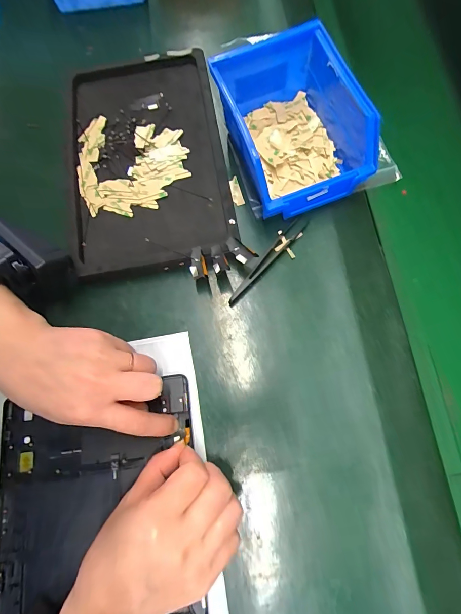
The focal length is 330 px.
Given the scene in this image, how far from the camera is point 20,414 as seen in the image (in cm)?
27.9

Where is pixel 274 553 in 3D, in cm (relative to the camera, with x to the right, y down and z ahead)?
(3.3, 18.4, 25.0)

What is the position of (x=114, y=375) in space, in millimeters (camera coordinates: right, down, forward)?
(-82, 49, 236)

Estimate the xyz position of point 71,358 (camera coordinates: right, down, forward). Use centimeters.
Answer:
(-11.0, 3.6, 23.1)

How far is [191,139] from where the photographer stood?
35.3 centimetres

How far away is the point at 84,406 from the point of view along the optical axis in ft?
0.74

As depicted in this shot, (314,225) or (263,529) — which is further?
(314,225)

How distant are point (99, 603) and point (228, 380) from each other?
6.40 inches

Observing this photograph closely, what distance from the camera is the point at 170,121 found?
36.1 cm

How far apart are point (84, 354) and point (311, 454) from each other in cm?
18.7

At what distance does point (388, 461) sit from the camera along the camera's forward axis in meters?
0.26

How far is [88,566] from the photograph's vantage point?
0.20m

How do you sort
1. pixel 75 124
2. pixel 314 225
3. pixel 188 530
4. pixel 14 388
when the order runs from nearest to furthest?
1. pixel 188 530
2. pixel 14 388
3. pixel 314 225
4. pixel 75 124

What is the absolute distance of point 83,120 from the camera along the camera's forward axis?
0.37m

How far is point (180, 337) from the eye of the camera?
29.7 centimetres

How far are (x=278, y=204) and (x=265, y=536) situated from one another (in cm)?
26.4

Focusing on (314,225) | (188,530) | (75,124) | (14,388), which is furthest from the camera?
(75,124)

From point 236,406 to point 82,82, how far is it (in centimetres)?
41.2

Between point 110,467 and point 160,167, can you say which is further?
point 160,167

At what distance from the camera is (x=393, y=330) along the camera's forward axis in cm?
29.7

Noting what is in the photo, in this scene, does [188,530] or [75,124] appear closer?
[188,530]

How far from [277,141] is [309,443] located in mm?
282

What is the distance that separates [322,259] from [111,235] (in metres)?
0.20
